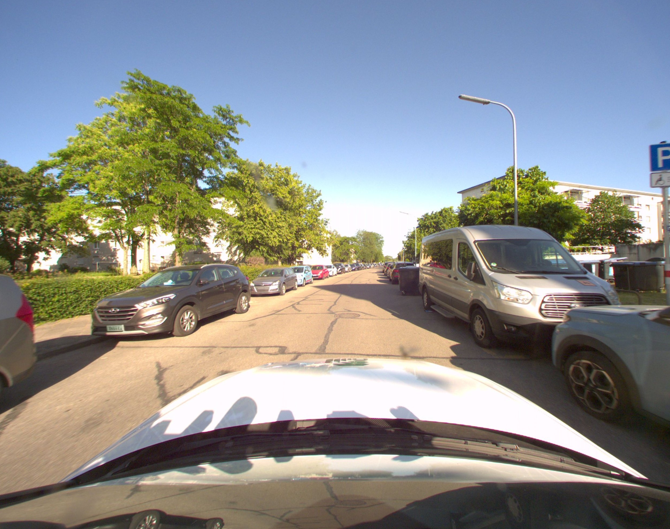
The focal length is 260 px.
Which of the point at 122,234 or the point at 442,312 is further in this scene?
the point at 122,234

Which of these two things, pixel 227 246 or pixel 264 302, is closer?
pixel 264 302

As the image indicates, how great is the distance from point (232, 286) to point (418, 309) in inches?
236

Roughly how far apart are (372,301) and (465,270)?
5.71 meters

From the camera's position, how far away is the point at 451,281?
6.08 metres

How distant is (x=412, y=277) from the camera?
39.2ft

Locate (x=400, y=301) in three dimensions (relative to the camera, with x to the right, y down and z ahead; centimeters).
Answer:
(260, 144, 1023)

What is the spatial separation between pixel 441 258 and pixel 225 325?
590 cm

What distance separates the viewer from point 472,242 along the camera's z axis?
531 cm

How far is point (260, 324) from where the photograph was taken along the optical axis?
277 inches

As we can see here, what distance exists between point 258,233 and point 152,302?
2815 cm

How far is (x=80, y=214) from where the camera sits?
851 inches

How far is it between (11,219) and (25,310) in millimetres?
41854

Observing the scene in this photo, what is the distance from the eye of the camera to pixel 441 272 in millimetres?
6879

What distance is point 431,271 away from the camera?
25.1ft

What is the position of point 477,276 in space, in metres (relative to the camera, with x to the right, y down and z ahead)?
(2.69, 0.21, 4.81)

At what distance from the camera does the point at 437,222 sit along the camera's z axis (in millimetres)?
27123

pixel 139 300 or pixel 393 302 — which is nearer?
pixel 139 300

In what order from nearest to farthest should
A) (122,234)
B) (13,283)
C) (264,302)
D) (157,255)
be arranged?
(13,283), (264,302), (122,234), (157,255)

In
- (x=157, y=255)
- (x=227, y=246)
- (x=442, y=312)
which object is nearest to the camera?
(x=442, y=312)

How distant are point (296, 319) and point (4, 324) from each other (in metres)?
5.09

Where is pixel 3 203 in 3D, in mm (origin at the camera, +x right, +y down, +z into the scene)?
(-36288, -6643, 29700)

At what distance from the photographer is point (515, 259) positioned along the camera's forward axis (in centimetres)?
575
